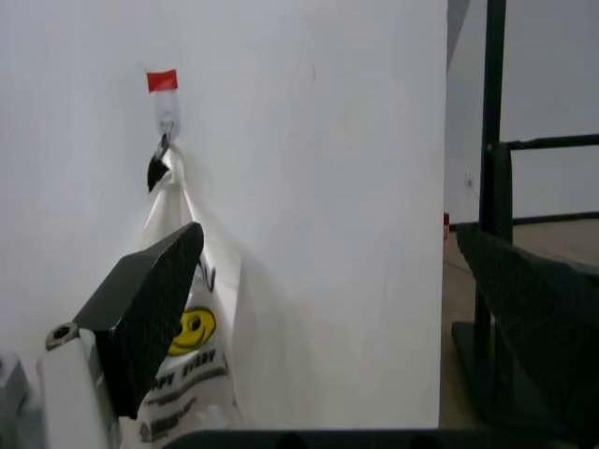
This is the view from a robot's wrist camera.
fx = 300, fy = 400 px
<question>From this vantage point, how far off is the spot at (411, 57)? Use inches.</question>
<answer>21.6 inches</answer>
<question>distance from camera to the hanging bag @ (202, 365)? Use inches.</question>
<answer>22.4 inches</answer>
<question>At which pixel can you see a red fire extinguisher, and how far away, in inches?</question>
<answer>not in the image</answer>
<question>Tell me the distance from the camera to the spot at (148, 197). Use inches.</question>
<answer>21.0 inches</answer>
